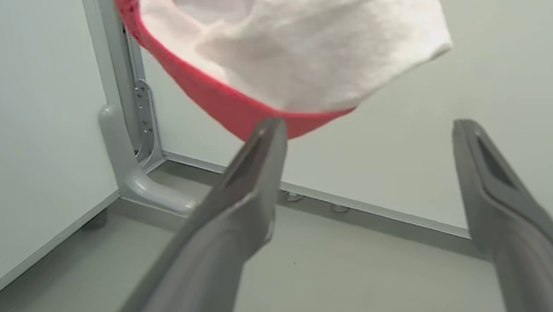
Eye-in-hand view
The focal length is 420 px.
(1) Checking: how far is the surface at column 60, row 279 from the surface at column 401, row 58?
1) 839 millimetres
2) 498 millimetres
Solution: 1) 839 millimetres
(2) From where the camera is, is the surface at column 252, row 202 the more distant one compared to the surface at column 468, row 96?
1) Yes
2) No
Solution: 2) No
(3) depth of the surface at column 401, row 58
1) 23 millimetres
2) 64 millimetres
3) 39 millimetres
4) 107 millimetres
Solution: 4) 107 millimetres
(4) The surface at column 173, row 108 is how far from the camera?
1) 1441 millimetres
2) 886 millimetres
3) 2343 millimetres
Solution: 2) 886 millimetres
